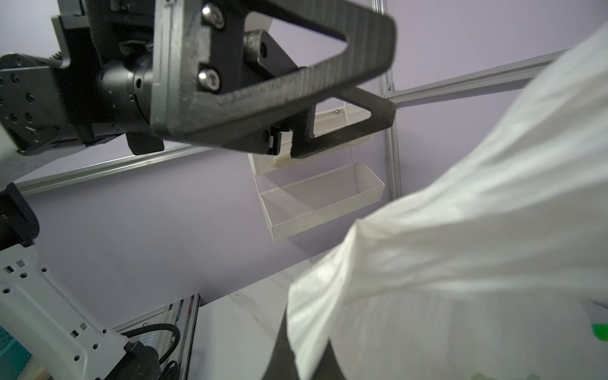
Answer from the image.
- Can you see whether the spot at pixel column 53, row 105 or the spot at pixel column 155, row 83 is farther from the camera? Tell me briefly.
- The spot at pixel column 53, row 105, I'd say.
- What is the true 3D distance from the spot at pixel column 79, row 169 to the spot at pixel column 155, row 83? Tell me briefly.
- approx 598 mm
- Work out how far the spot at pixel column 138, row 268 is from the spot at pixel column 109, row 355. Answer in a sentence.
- That's roughly 328 mm.
